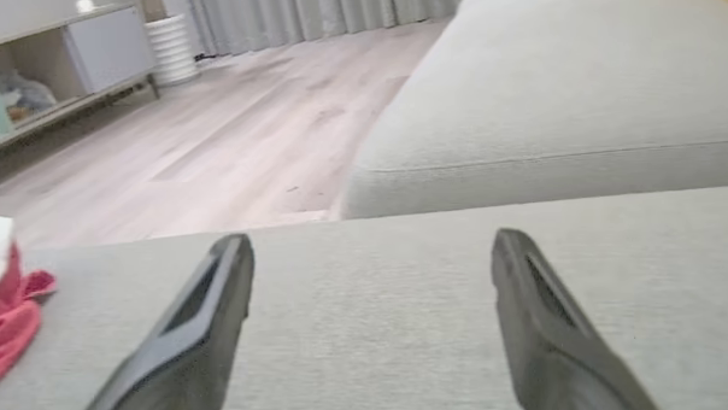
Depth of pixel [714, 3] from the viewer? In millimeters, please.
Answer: Around 972 millimeters.
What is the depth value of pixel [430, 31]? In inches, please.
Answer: Roughly 123.7 inches from the viewpoint.
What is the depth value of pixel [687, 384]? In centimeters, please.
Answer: Maybe 23.9 centimeters.
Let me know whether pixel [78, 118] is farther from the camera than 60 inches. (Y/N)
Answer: Y
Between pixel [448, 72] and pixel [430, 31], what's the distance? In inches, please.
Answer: Looks like 95.2 inches.
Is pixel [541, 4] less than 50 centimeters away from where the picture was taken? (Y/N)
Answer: N
